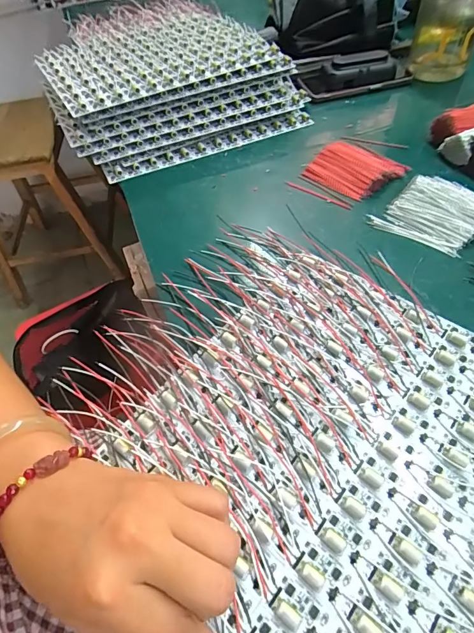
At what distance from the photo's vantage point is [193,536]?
0.182 m

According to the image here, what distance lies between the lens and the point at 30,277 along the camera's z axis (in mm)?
1341

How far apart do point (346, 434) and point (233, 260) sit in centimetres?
18.8

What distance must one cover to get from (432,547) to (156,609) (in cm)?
15.8

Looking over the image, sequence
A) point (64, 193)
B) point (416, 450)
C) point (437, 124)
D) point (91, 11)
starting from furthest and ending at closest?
point (64, 193) → point (91, 11) → point (437, 124) → point (416, 450)

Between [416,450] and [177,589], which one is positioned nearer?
[177,589]

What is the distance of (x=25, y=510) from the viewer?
195mm

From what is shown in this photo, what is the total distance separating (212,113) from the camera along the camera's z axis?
0.501m

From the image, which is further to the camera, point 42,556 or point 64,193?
point 64,193

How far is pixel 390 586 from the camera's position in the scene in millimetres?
208

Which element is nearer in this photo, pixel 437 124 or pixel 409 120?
pixel 437 124

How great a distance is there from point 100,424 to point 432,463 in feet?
0.742

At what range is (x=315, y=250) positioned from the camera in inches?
14.51

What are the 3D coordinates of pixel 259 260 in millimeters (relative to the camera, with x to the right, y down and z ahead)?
(22, -54, 371)

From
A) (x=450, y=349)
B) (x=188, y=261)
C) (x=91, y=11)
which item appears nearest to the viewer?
(x=450, y=349)

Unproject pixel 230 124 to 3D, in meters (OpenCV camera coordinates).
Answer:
(-0.009, -0.252, 0.506)

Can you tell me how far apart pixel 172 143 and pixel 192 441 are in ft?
1.258

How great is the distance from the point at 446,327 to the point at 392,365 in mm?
62

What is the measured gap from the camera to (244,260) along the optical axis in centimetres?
37.3

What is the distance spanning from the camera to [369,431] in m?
0.264

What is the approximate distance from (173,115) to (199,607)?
0.505 metres

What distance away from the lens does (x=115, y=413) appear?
0.281 meters

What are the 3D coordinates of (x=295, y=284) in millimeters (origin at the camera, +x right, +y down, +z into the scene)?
(52, -28, 345)
